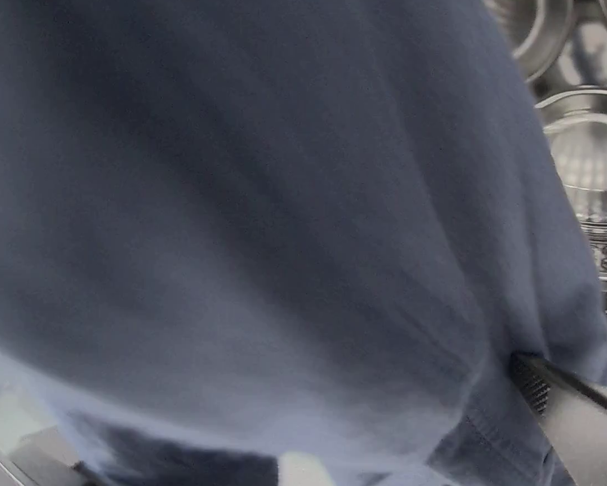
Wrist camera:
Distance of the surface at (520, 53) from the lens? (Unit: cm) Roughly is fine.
24
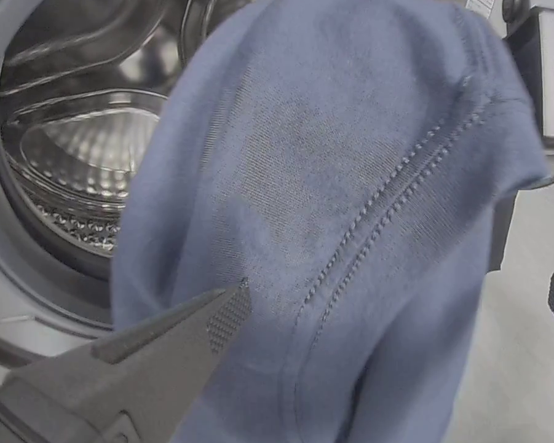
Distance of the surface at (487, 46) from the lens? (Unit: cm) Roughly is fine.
7
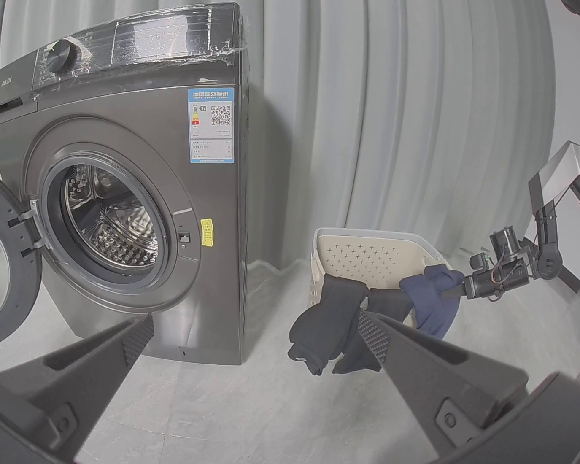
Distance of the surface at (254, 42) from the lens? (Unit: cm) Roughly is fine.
58
